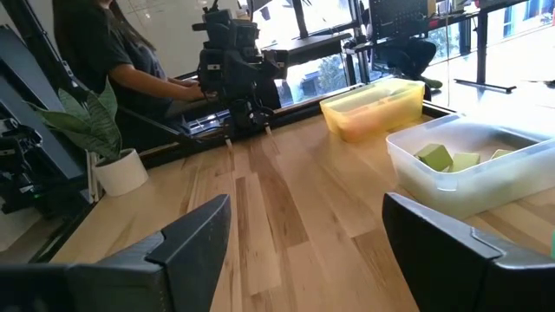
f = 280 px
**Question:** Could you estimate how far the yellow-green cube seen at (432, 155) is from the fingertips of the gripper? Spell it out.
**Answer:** thirty-two centimetres

